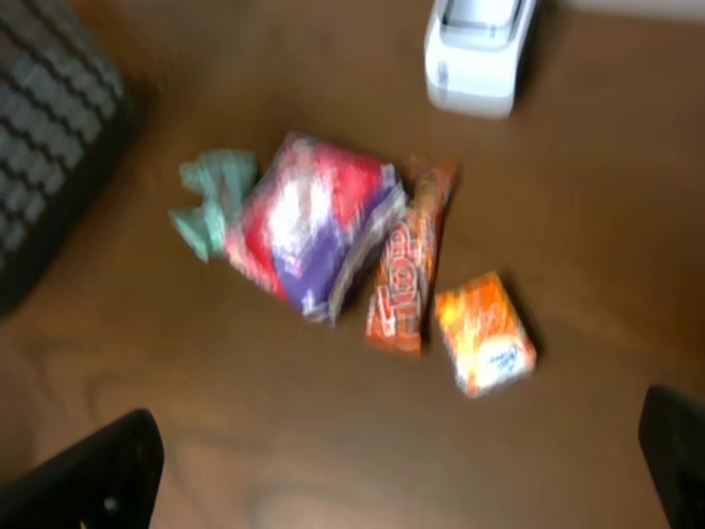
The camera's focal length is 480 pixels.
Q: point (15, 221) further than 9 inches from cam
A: yep
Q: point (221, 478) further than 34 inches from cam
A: nope
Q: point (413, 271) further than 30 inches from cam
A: nope
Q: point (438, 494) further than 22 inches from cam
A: nope
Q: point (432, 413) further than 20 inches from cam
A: nope
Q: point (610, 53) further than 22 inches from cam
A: nope
